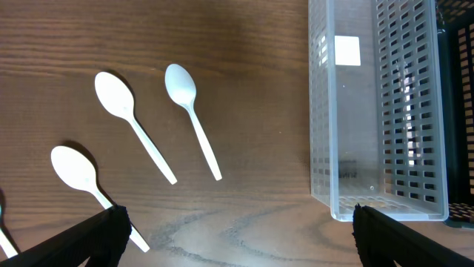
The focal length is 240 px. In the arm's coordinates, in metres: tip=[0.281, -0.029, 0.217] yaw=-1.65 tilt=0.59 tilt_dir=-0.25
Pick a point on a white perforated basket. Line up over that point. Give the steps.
White perforated basket: pixel (379, 166)
Going straight down, the gripper lands at: (218, 180)
Gap right in the image ~ 0.229 m
Gap up in the image ~ 0.020 m
Image right, in the arm's axes = (cos(yaw), sin(yaw)) = (cos(-1.65), sin(-1.65)) = (-0.079, -0.997)
Image up, in the arm's axes = (-sin(yaw), cos(yaw)) = (0.997, -0.079)
Move = gap right * image right + gap up * image up = 0.229 * (-0.079, -0.997) + 0.020 * (0.997, -0.079) = (0.002, -0.230) m
Target = tip + move = (0.281, -0.029) + (0.002, -0.230) = (0.283, -0.259) m
Distance to move = sqrt(0.002**2 + (-0.230)**2) = 0.230 m
Lined up already (within 0.02 m)? 0.230 >= 0.02, so no
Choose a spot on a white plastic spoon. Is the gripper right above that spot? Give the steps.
White plastic spoon: pixel (115, 97)
Going straight down, the gripper lands at: (218, 180)
Gap right in the image ~ -0.134 m
Gap up in the image ~ 0.105 m
Image right, in the arm's axes = (cos(yaw), sin(yaw)) = (cos(-1.65), sin(-1.65)) = (-0.079, -0.997)
Image up, in the arm's axes = (-sin(yaw), cos(yaw)) = (0.997, -0.079)
Move = gap right * image right + gap up * image up = -0.134 * (-0.079, -0.997) + 0.105 * (0.997, -0.079) = (0.115, 0.125) m
Target = tip + move = (0.281, -0.029) + (0.115, 0.125) = (0.396, 0.096) m
Distance to move = sqrt(0.115**2 + 0.125**2) = 0.170 m
Lined up (within 0.02 m)? 0.170 >= 0.02, so no
